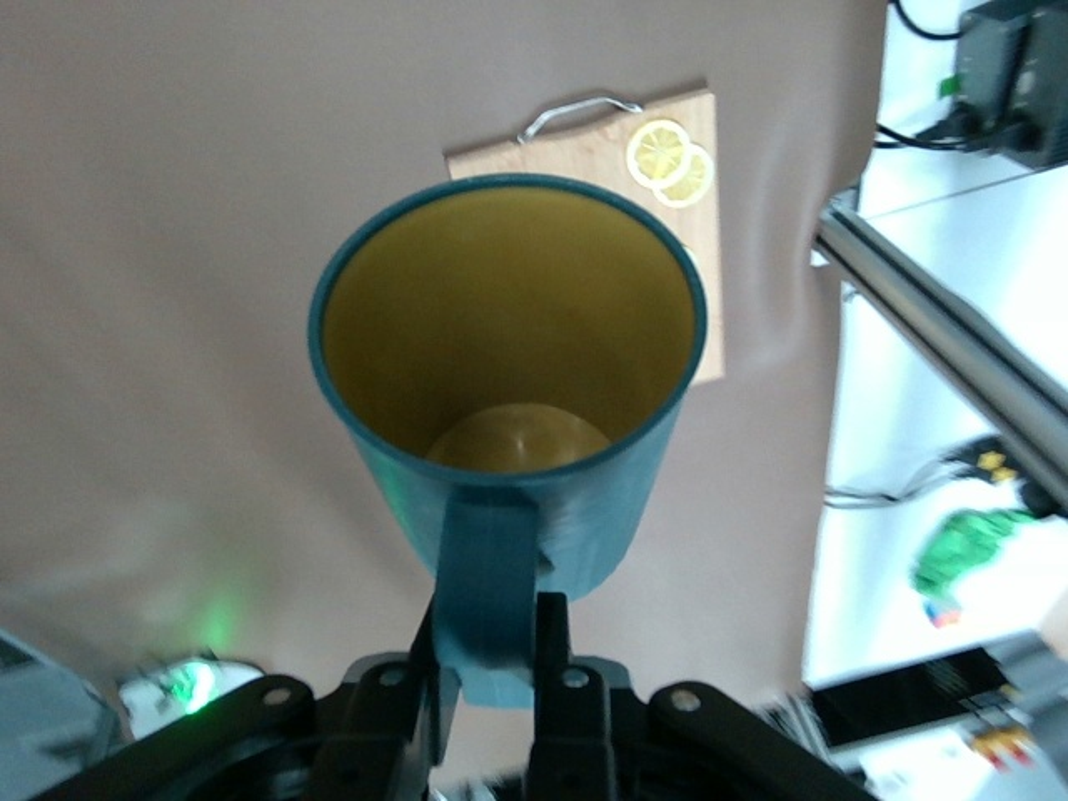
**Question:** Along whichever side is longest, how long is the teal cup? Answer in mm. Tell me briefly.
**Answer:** Looks like 107 millimeters.

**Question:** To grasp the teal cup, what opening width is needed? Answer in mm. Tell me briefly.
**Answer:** roughly 71 millimeters

